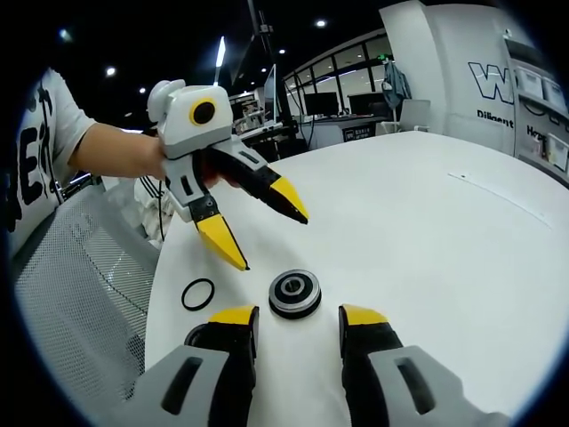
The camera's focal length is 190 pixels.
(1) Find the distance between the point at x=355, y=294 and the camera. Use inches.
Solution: 5.6in
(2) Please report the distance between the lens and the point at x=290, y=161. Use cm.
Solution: 57.0cm
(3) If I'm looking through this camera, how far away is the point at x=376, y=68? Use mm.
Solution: 2389mm
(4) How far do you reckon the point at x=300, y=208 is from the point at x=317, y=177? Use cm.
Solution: 24.1cm
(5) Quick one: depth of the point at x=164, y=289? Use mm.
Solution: 186mm
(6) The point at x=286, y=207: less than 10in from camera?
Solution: yes
